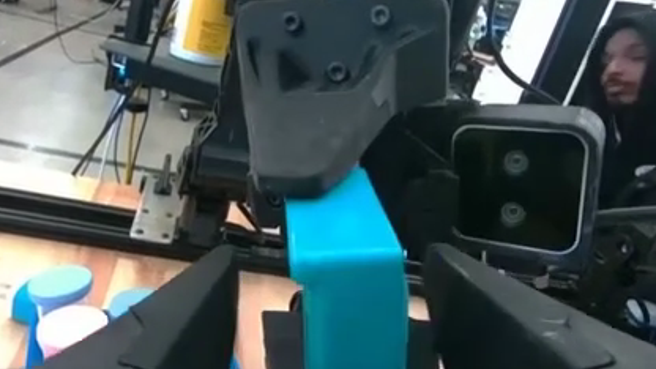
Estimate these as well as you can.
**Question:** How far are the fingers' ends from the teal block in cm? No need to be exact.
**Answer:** Around 3 cm.

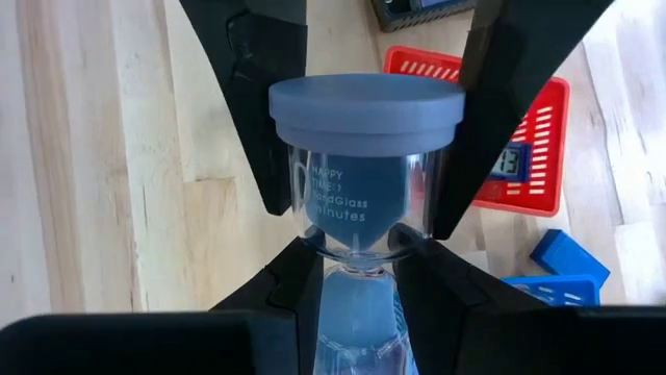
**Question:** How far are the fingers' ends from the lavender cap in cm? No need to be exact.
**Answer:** Around 6 cm.

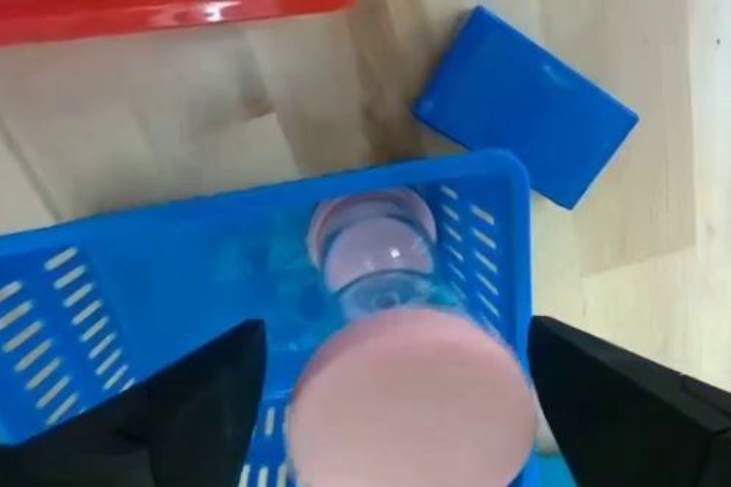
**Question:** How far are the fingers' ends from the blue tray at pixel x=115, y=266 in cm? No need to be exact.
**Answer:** Around 12 cm.

